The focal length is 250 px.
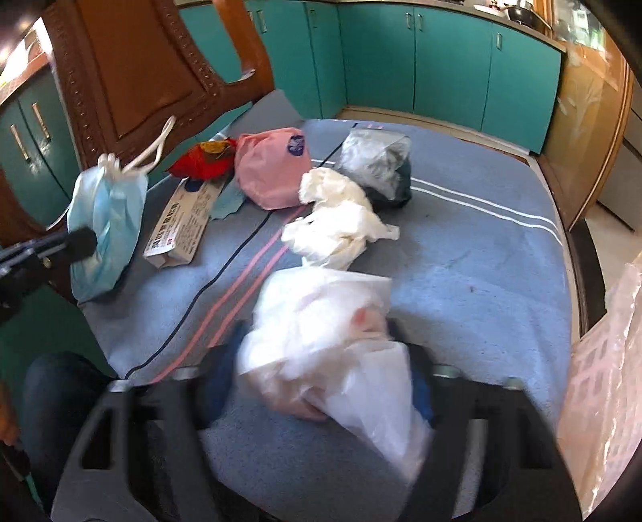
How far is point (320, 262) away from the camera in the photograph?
135 mm

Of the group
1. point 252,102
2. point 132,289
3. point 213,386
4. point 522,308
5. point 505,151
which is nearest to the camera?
point 213,386

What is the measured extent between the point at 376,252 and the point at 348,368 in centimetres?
10.5

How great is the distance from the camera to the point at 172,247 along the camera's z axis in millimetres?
175

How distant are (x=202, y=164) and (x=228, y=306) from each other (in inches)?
6.11

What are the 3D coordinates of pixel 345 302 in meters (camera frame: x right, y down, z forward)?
(0.010, 0.016, 0.091)

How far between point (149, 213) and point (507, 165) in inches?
16.35

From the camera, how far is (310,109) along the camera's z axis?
1033 millimetres

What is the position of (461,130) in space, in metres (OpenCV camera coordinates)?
(0.845, -0.768, 1.128)

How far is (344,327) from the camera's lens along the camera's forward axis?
0.083 meters

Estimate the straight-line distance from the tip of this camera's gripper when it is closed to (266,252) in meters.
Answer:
0.079

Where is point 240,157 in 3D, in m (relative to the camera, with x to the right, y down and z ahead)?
(-0.062, -0.083, 0.179)

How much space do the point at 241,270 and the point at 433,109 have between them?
1.490m

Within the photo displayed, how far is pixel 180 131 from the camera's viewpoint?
218 millimetres

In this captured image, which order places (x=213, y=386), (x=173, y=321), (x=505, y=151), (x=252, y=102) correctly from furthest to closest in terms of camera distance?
(x=505, y=151)
(x=252, y=102)
(x=173, y=321)
(x=213, y=386)

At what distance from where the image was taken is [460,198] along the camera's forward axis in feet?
0.614

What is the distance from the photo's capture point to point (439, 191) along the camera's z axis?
0.644ft

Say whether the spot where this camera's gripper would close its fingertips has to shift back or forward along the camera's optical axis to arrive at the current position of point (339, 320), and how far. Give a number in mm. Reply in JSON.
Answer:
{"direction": "back", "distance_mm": 45}

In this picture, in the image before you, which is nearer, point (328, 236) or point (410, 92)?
point (328, 236)

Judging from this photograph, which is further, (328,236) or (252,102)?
(252,102)

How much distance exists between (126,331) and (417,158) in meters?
0.316

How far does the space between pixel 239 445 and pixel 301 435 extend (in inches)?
1.39

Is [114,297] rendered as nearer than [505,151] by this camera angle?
Yes

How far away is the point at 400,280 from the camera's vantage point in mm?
151

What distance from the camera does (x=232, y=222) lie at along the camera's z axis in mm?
210

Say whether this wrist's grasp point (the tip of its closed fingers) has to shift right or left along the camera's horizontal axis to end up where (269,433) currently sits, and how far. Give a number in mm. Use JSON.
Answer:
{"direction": "left", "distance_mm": 26}

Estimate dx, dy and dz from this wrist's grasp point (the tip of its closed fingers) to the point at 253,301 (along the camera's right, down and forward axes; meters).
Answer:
(-0.043, -0.010, 0.028)
